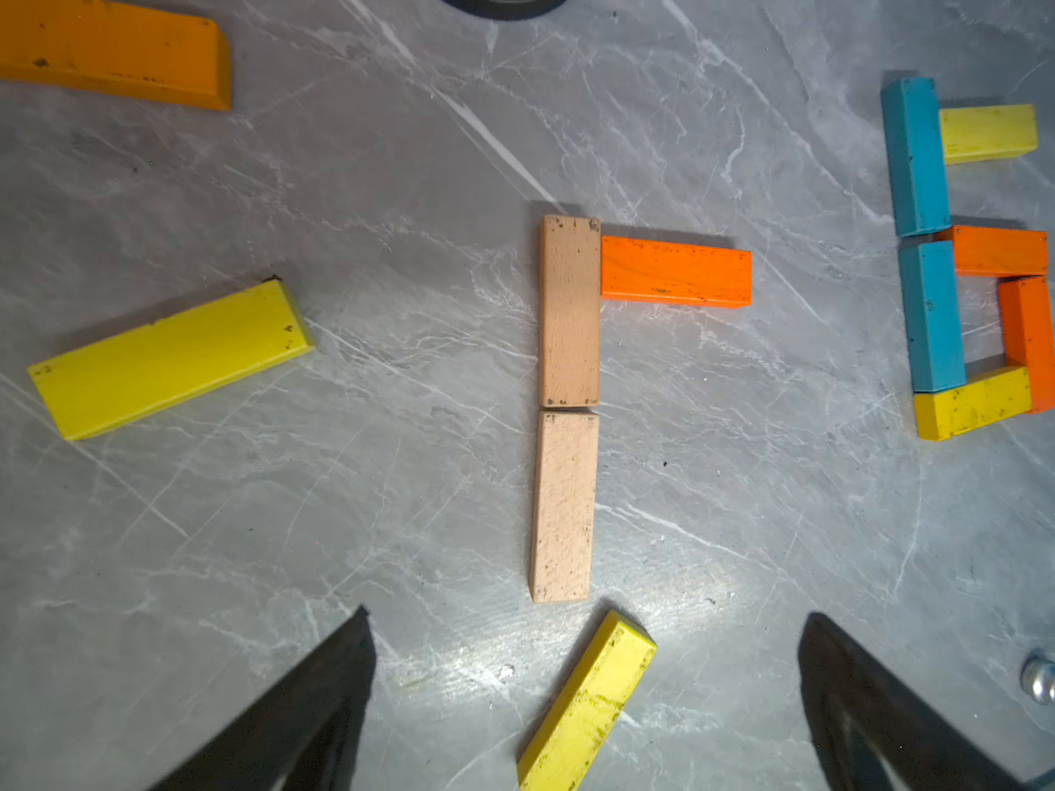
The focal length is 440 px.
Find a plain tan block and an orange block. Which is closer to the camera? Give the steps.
Plain tan block: at (567, 430), depth ≈ 22.0 cm
Orange block: at (994, 251), depth ≈ 29.6 cm
Comparison: 22.0 < 29.6
Closer to the camera: plain tan block
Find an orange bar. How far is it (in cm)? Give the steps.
Pixel: (668, 273)
Edge pixels: (674, 303), (678, 244)
Size in the image = sqrt((678 - 674)^2 + (303 - 244)^2) = 59 px
Actual size ≈ 2.9 cm
Distance = focal length * actual size / size in the image = 440 * 2.9 / 59 = 21.6 cm
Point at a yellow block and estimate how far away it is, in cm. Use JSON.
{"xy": [176, 358], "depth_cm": 17.9}
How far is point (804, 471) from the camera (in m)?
0.28
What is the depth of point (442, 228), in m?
0.22
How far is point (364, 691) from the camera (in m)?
0.09
